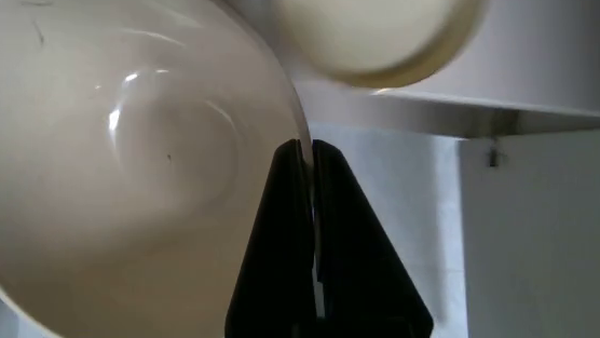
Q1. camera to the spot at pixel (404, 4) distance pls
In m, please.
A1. 0.297 m.

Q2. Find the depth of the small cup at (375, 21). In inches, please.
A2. 11.9 in.

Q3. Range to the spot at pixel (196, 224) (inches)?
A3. 7.2 in.

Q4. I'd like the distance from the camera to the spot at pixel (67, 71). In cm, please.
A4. 15.9 cm.

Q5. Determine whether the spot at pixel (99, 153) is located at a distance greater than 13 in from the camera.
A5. No.

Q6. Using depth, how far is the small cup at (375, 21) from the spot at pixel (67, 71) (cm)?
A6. 24.1 cm.

